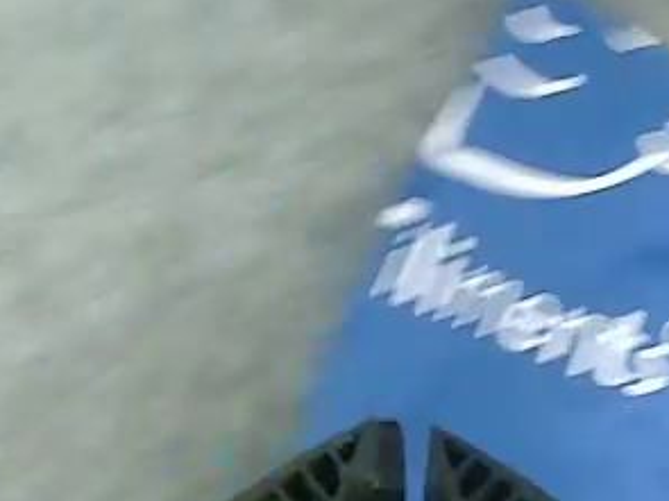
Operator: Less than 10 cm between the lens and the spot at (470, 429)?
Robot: no
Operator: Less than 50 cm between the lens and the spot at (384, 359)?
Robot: yes
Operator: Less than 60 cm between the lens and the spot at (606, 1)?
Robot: yes
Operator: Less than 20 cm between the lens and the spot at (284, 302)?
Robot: no
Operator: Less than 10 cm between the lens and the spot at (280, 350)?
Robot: no
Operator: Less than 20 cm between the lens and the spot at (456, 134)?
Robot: no
